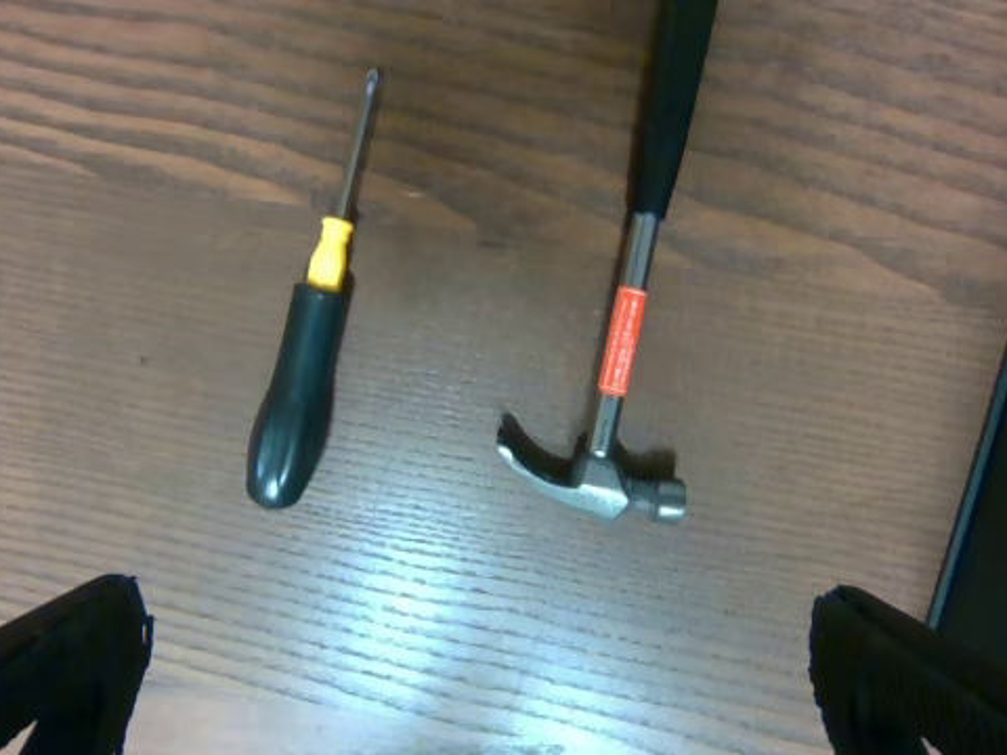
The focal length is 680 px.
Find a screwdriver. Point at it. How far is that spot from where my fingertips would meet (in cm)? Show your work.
Where the fingertips would meet: at (474, 619), depth ≈ 9.5 cm
Screwdriver: at (305, 378), depth ≈ 22.6 cm
Forward = object depth - fingertip depth = 22.6 - 9.5 = 13.1 cm
Right of the fingertips ≈ -5.8 cm
Down from the fingertips ≈ -3.4 cm
Straight-line distance = sqrt(forward^2 + right^2 + down^2) = sqrt(13.1^2 + (-5.8)^2 + (-3.4)^2) = 14.7 cm
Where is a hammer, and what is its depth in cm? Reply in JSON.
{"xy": [613, 410], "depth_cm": 22.8}
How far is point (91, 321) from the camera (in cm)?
24.2
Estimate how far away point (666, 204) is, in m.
0.22
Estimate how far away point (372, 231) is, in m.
0.24
